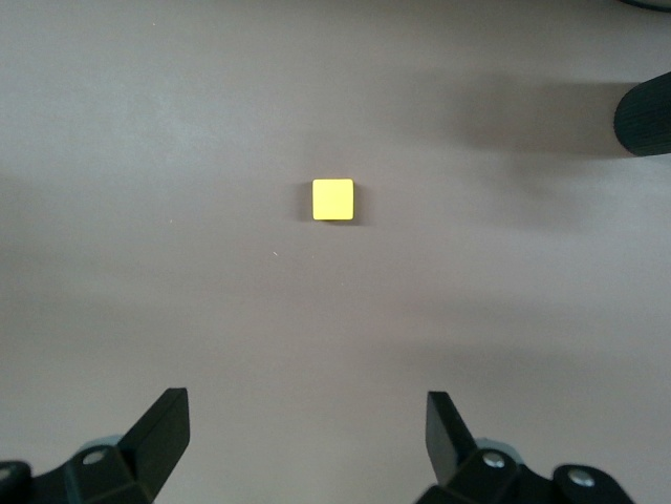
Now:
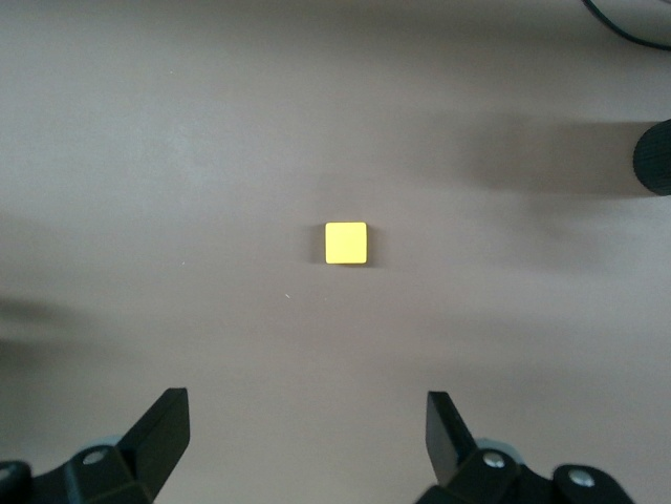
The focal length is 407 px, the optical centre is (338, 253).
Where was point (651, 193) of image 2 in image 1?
[630, 154]
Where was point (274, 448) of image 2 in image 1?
[263, 402]
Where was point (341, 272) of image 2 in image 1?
[328, 230]
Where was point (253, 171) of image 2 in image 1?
[240, 128]
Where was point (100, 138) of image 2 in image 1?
[82, 92]
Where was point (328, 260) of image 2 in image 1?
[315, 217]
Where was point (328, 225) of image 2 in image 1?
[315, 181]
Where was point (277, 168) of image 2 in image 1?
[264, 125]
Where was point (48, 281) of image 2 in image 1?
[33, 240]
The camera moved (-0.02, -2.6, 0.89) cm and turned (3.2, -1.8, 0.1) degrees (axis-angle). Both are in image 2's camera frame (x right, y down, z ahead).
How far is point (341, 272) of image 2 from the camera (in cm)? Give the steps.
In image 1: (328, 230)
Lens distortion: small
Corrected for the turn = (328, 230) rotated by (-3.2, 1.8, -0.1) degrees = (341, 253)
Shift in y = 253 - 272 = -19 px
Pixels from centre = 253 - 253 = 0 px
Depth = (focal length × move down - pixels from centre × move ahead) / shift = (407 × (-2.6) - 0 × 0.89) / (-19) = (-1058.2 - 0) / (-19) = -1058.2 / (-19) = 55.7 cm
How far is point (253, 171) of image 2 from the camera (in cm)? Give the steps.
In image 1: (240, 128)
Lens distortion: small
Corrected for the turn = (240, 128) rotated by (-3.2, 1.8, -0.1) degrees = (255, 153)
Shift in y = 153 - 171 = -18 px
Pixels from centre = 153 - 253 = -100 px
Depth = (focal length × move down - pixels from centre × move ahead) / shift = (407 × (-2.6) - (-100) × 0.89) / (-18) = (-1058.2 - (-89)) / (-18) = -969.2 / (-18) = 53.8 cm
